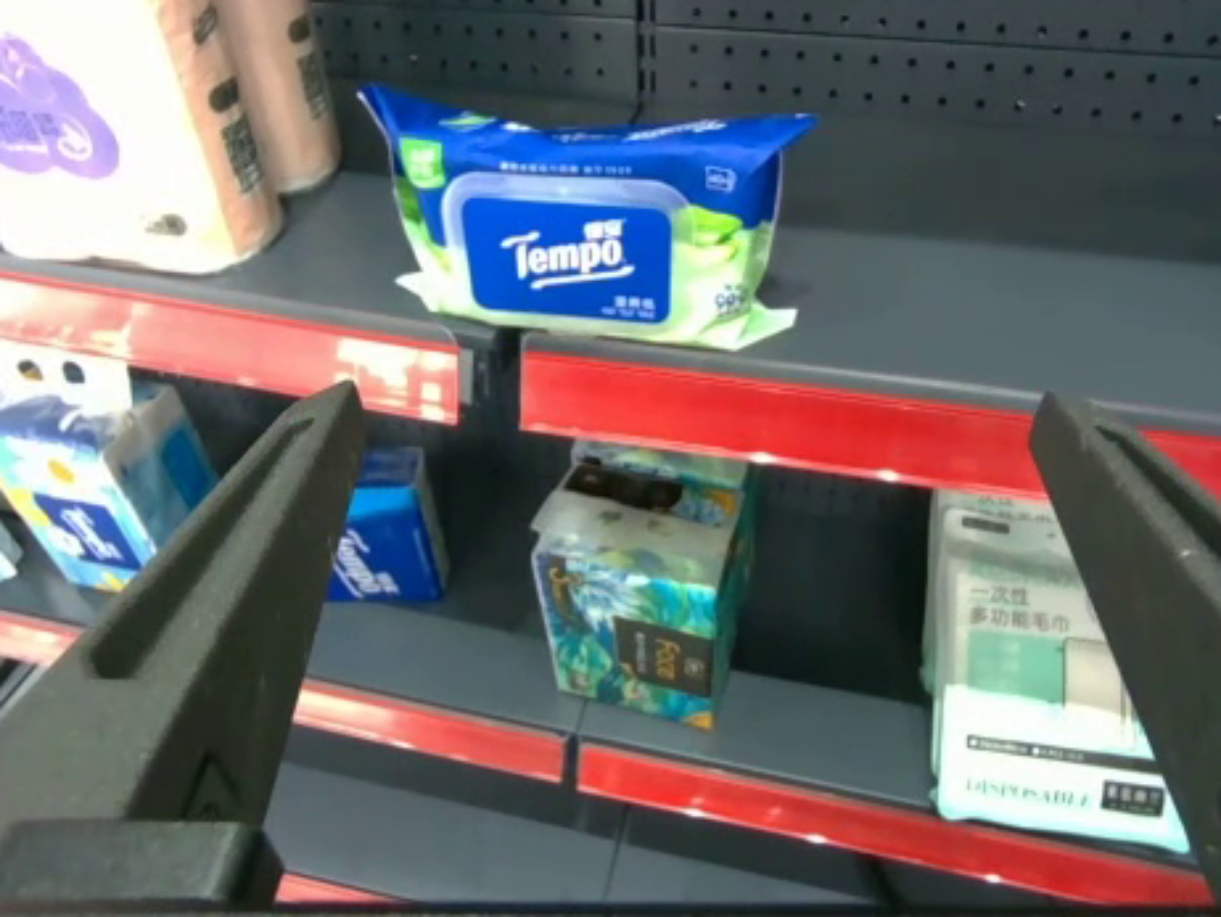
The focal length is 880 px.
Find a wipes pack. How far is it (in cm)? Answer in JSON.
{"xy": [590, 231], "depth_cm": 38.2}
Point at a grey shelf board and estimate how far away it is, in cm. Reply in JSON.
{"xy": [1148, 273], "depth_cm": 46.0}
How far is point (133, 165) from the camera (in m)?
0.44
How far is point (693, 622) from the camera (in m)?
0.60
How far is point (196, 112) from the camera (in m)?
0.43
